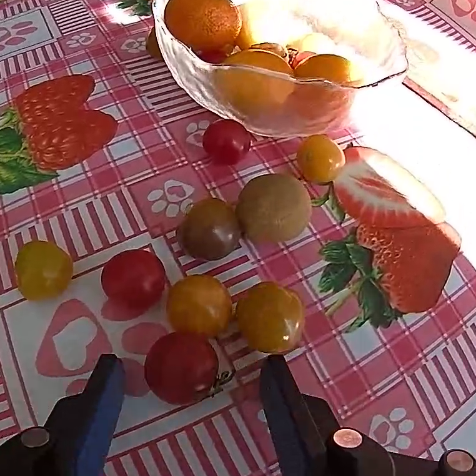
A grasp on the red cherry tomato near (180,366) requires a jaw opening of about 2.3 cm.
Of the yellow tomato near (270,317) and the pink checked cloth, the one with the larger depth is the pink checked cloth.
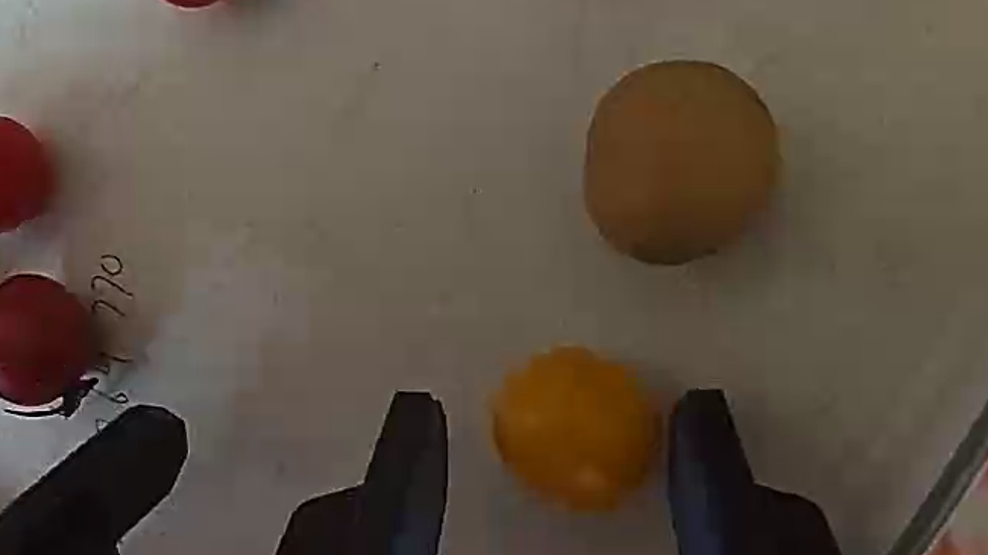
A grasp on the yellow tomato requires a jaw opening of about 2.2 cm.
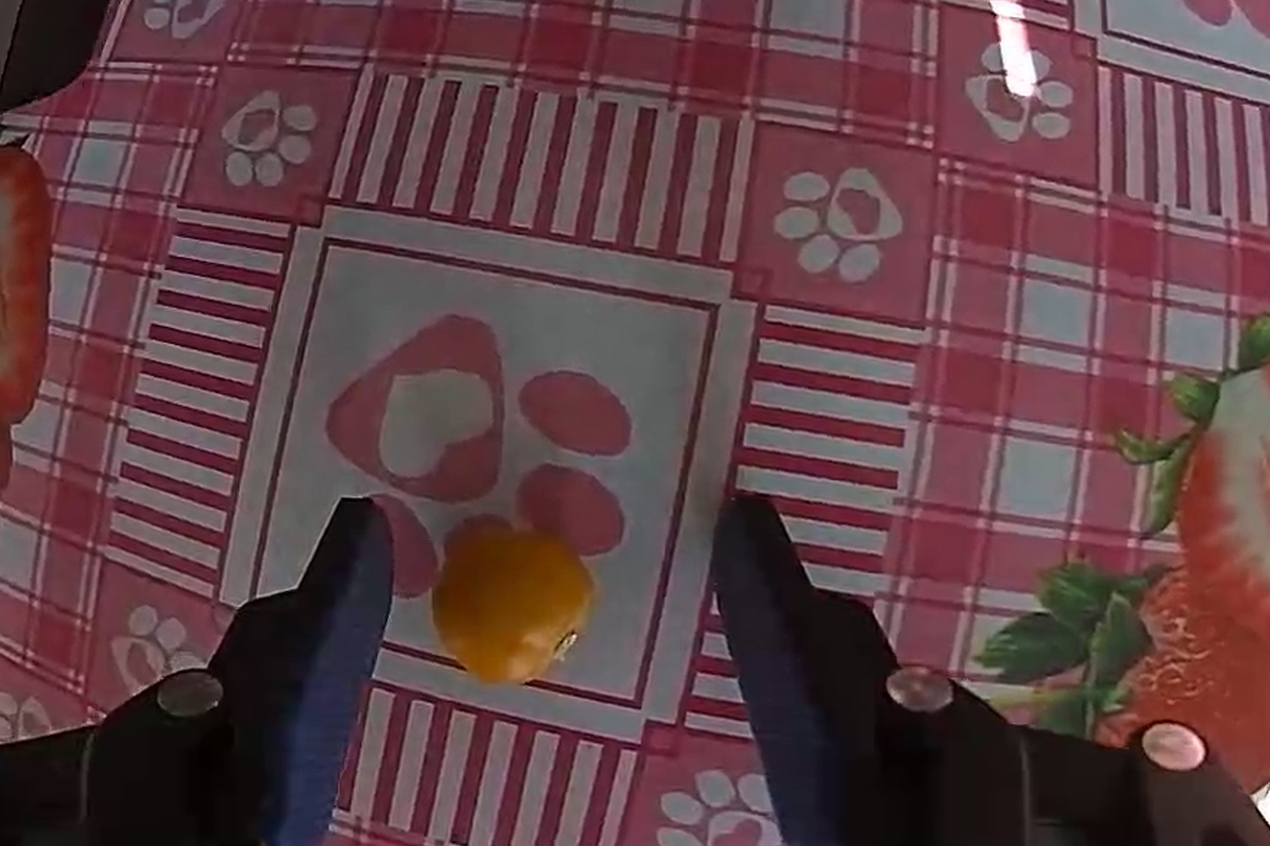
A grasp on the single yellow tomato requires a jaw opening of about 2.1 cm.
